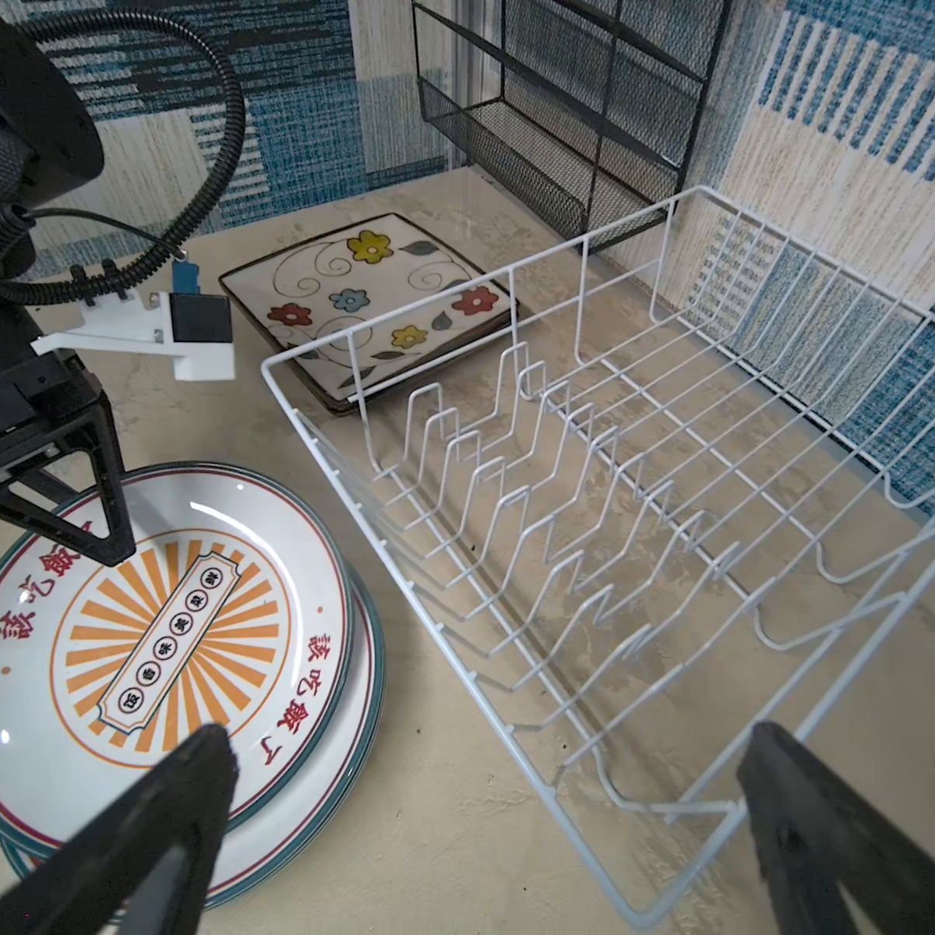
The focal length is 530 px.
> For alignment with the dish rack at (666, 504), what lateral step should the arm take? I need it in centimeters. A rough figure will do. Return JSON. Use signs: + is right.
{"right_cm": 15}
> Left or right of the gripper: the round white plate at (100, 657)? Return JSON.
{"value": "left"}
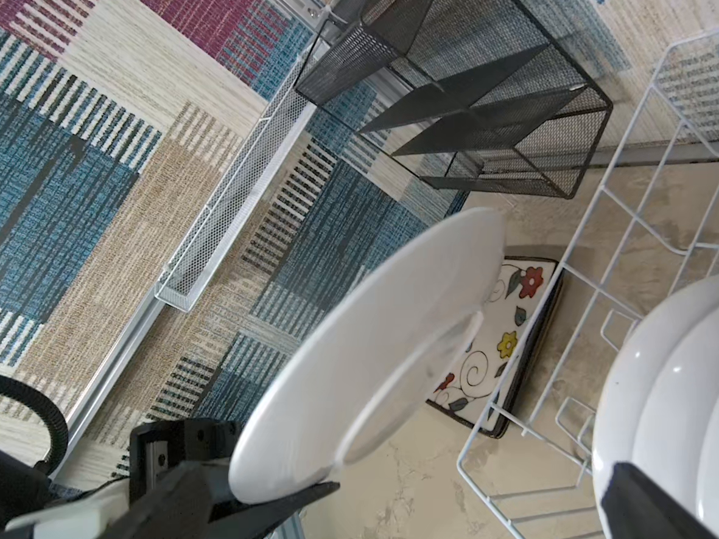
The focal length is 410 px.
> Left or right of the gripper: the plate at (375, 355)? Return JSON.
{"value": "left"}
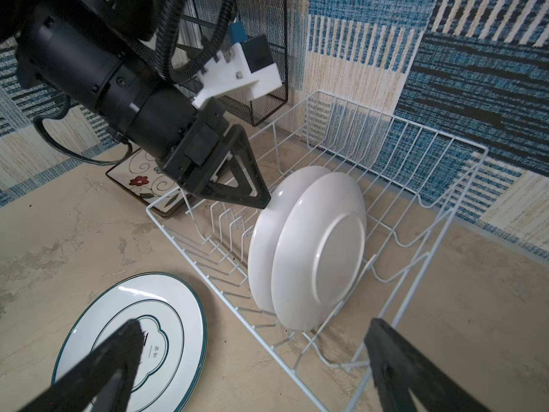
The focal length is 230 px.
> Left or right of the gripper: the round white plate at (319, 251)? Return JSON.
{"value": "right"}
